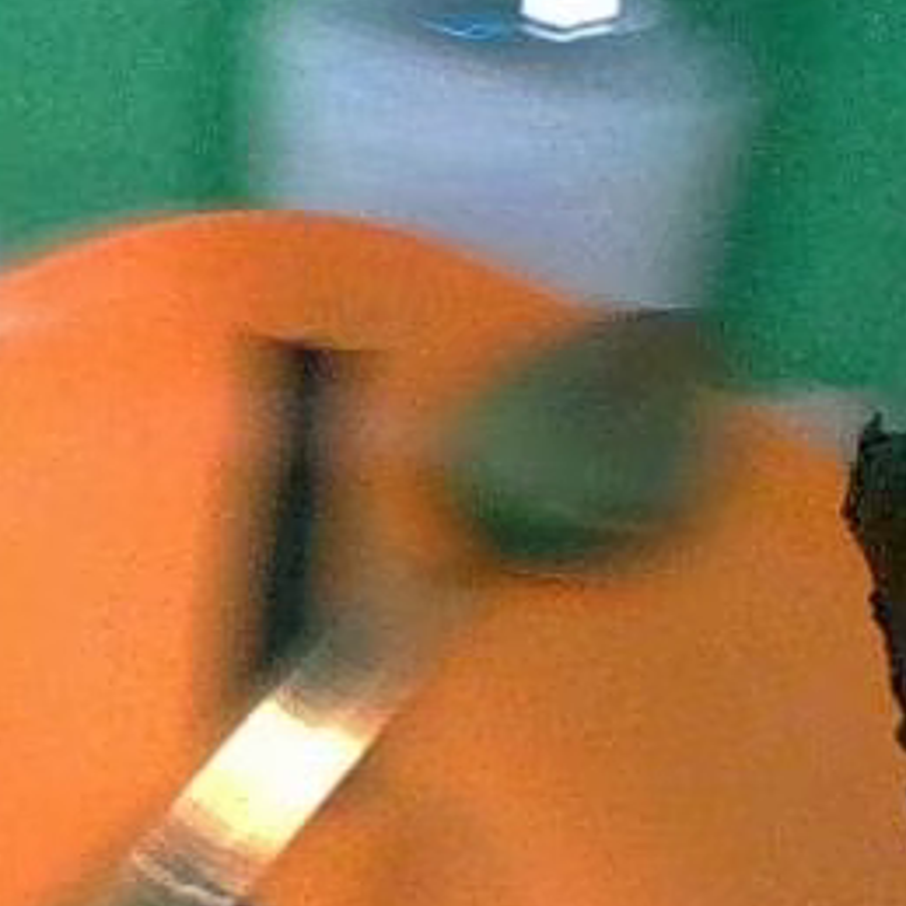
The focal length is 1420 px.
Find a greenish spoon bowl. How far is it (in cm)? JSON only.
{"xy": [585, 428], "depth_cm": 22.0}
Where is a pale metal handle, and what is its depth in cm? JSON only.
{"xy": [180, 865], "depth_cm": 17.0}
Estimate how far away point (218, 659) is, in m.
0.19
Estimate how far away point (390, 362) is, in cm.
24.1
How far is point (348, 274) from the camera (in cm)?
25.1
